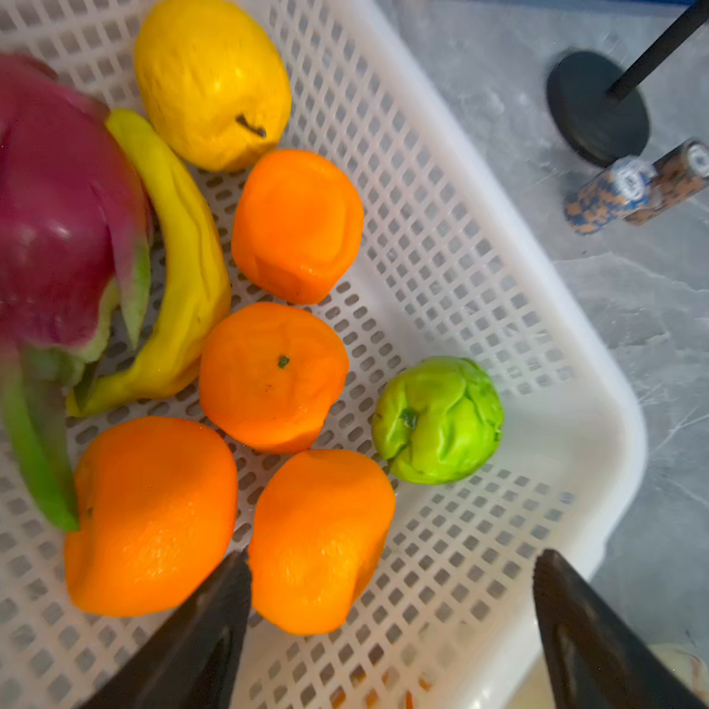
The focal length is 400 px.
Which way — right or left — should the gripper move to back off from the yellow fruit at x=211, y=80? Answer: Right.
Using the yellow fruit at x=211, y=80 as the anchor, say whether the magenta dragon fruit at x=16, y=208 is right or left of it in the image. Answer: Left.
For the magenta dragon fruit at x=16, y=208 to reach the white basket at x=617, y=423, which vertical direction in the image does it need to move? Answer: Down.
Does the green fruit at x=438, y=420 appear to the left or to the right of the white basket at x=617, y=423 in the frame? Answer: Left.
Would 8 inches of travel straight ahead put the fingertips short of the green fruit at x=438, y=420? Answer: No.
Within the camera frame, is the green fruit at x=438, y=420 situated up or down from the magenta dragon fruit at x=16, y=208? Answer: Down.
